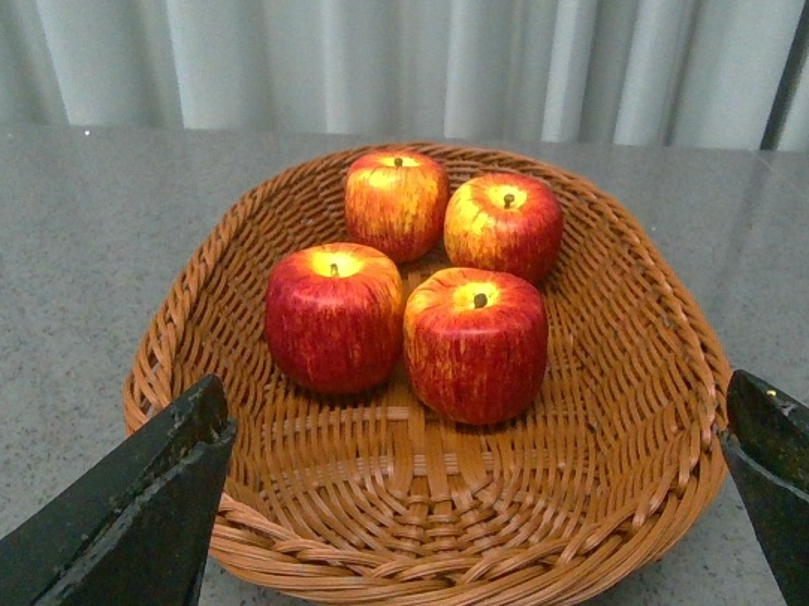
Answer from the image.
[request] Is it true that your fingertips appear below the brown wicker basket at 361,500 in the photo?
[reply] No.
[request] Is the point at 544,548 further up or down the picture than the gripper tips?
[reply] In the picture, the point at 544,548 appears further down.
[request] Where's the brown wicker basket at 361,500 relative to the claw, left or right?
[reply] left
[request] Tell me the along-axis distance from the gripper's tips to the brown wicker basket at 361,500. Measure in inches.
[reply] Estimated 3.3 in.
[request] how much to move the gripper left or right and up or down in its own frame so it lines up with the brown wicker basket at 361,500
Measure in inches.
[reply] It's 1.2 in to the left and 5.5 in down.
